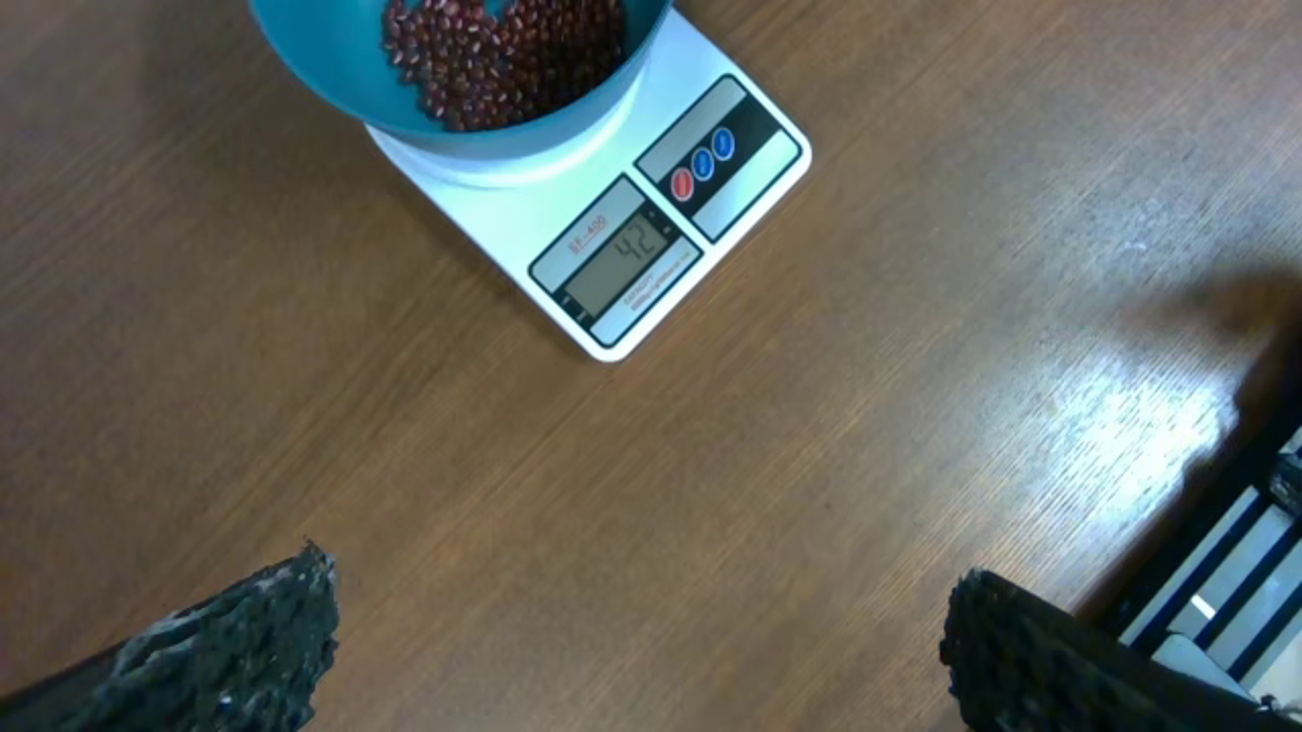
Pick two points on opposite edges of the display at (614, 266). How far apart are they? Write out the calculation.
Real span ~ 5.1 cm
Edge pixels: (578, 303), (653, 228)
Span in pixels = sqrt((653 - 578)**2 + (303 - 228)**2) = 106 px
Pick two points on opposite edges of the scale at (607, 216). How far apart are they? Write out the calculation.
Real span ~ 15.2 cm
Edge pixels: (486, 254), (703, 37)
Span in pixels = sqrt((703 - 486)**2 + (254 - 37)**2) = 307 px
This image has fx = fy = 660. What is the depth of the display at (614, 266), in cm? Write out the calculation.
Depth = focal length * real span / span in pixels = 660 * 5.1 / 106 = 31.8 cm
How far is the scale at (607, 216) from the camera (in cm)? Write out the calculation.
Depth = focal length * real span / span in pixels = 660 * 15.2 / 307 = 32.7 cm
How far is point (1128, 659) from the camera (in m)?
0.068
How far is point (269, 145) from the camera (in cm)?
34.0
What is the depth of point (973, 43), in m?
0.353
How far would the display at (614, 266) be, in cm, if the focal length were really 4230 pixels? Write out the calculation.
Depth = focal length * real span / span in pixels = 4230 * 5.1 / 106 = 203.5 cm
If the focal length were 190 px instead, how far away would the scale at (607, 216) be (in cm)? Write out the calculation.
Depth = focal length * real span / span in pixels = 190 * 15.2 / 307 = 9.4 cm
